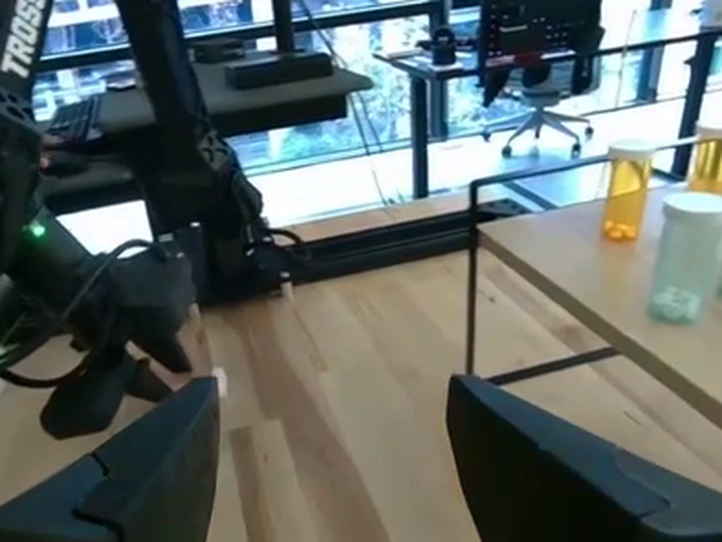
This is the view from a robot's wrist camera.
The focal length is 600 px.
> The bottle @ (697, 213) sideways from the fingers: how far? Use mm. Tell me briefly.
Looks like 176 millimeters right.
> Is the bottle @ (697, 213) beyond where the jaws end up after a 400 millimeters advance along their pointing direction? Answer yes or no.
No.
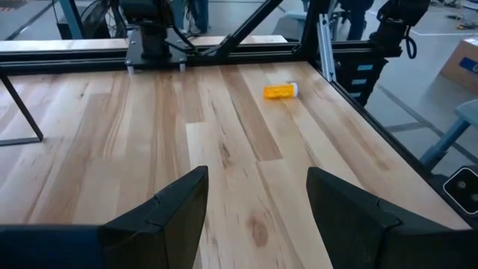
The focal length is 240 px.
> The orange medicine bottle @ (286, 90) sideways from the fingers: how far? Use mm. Tell me briefly.
Looks like 76 millimeters right.
> Is the orange medicine bottle @ (286, 90) beyond where the jaws end up after a 200 millimeters advance along their pointing direction? Answer yes or no.
Yes.
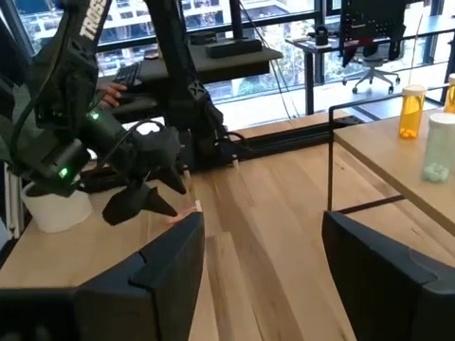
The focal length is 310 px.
> The bottle @ (413, 93) sideways from the fingers: how far? Use mm. Tell me briefly.
Looks like 186 millimeters right.
> Is the bottle @ (413, 93) beyond where the jaws end up after a 170 millimeters advance along their pointing direction? Answer yes or no.
Yes.
